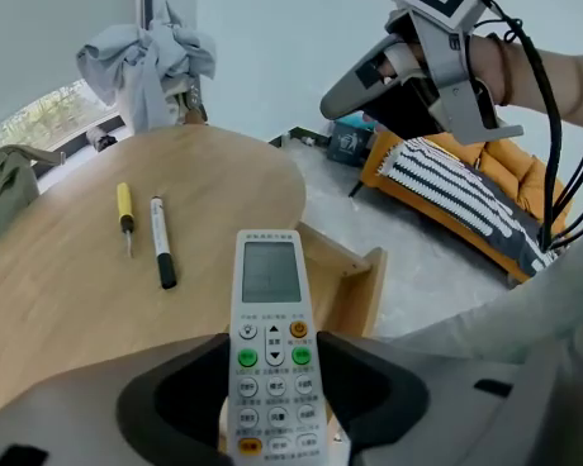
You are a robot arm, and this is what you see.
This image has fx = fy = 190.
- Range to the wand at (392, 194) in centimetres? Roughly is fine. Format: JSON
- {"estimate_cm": null}
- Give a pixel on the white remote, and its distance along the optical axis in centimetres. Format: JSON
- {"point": [271, 299], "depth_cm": 10}
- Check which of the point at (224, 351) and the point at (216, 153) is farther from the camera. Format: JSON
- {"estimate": "point at (216, 153)"}
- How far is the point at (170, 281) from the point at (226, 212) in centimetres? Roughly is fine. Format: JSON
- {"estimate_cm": 12}
